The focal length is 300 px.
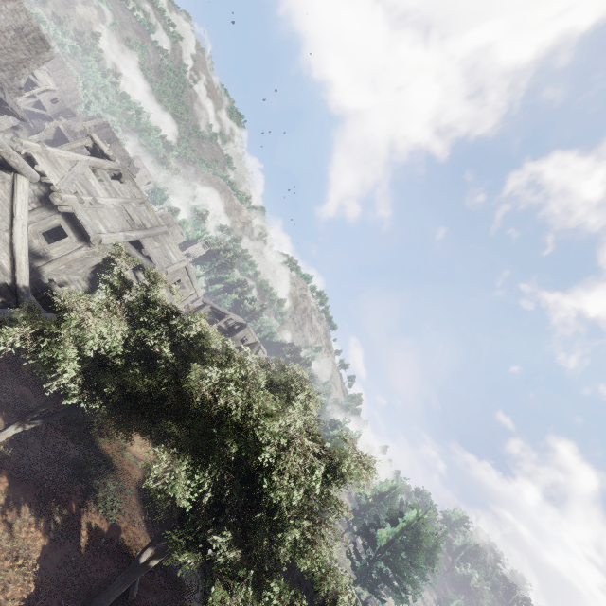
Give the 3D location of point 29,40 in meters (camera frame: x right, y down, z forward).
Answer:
(-20.20, -19.43, 22.41)

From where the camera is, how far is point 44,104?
4375cm

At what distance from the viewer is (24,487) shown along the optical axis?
9250 millimetres

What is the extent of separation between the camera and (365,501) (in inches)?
1583

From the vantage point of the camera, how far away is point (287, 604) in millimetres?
6883

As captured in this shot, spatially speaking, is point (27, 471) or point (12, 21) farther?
point (12, 21)

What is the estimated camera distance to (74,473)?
11227 millimetres

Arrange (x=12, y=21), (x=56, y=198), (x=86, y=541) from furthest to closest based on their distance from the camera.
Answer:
1. (x=12, y=21)
2. (x=56, y=198)
3. (x=86, y=541)

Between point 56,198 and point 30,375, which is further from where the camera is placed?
point 30,375

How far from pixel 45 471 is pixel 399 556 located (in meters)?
24.9

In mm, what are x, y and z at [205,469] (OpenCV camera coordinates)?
(-2610, 4469, 8148)

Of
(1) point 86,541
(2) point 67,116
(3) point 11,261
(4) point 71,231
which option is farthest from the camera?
(2) point 67,116

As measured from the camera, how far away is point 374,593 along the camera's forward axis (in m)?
22.1

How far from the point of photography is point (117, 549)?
10.5m

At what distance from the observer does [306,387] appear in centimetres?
1053

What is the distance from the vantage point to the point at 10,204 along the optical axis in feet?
35.6

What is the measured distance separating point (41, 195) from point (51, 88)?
44.9 meters

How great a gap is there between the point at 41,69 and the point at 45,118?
6.91m

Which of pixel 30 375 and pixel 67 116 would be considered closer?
pixel 30 375

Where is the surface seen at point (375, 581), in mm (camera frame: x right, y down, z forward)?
(5401, 20793, 22594)

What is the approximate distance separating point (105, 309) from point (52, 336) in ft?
4.81

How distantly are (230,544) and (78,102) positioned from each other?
315ft

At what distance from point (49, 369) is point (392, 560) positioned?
2702 centimetres
